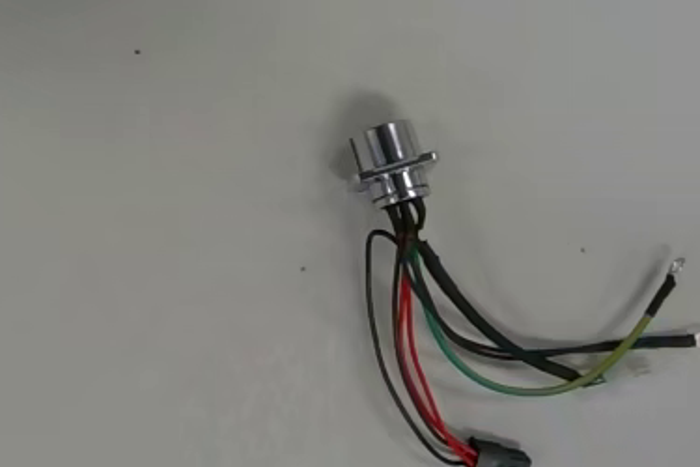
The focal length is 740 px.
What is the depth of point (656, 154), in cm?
31.1
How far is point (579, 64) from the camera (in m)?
0.303
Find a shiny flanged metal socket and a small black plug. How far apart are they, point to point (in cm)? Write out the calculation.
Shiny flanged metal socket: pixel (391, 163), depth: about 29.3 cm
Small black plug: pixel (493, 462), depth: about 31.5 cm
Offset in the image plane: about 13.6 cm
Depth offset = 31.5 - 29.3 = 2.2 cm
Straight-line distance = sqrt(offset in the image plane^2 + depth offset^2) = sqrt(13.6^2 + 2.2^2) = 13.8 cm
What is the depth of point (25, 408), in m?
0.301
